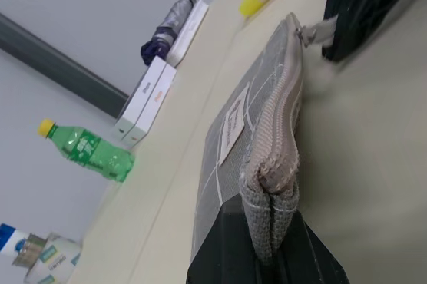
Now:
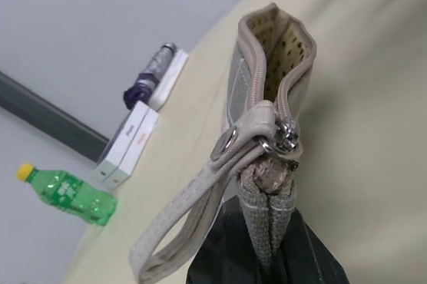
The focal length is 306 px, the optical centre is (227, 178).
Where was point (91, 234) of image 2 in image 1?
[112, 190]
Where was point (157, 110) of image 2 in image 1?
[175, 65]
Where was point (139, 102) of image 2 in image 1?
[156, 57]
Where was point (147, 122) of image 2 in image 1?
[165, 79]
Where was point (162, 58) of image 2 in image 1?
[180, 10]
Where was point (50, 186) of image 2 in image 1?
[69, 142]
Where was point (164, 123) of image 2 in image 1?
[181, 80]
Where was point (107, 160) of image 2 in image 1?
[124, 117]
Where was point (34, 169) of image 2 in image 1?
[54, 125]
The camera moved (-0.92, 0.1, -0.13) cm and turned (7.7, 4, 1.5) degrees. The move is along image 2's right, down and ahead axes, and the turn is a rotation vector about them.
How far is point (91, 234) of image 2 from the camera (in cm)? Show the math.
In image 1: (112, 190)
Lens distortion: small
Without the rotation = (112, 190) rotated by (-7.7, -4, -1.5) degrees = (86, 236)
Shift in x = 86 - 91 = -5 px, too small to triangulate
Estimated depth ≈ 54.2 cm
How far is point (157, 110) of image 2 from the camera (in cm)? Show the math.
In image 1: (175, 65)
Lens distortion: small
Without the rotation = (175, 65) rotated by (-7.7, -4, -1.5) degrees = (153, 110)
Shift in x = 153 - 157 = -4 px, too small to triangulate
Estimated depth ≈ 66.3 cm
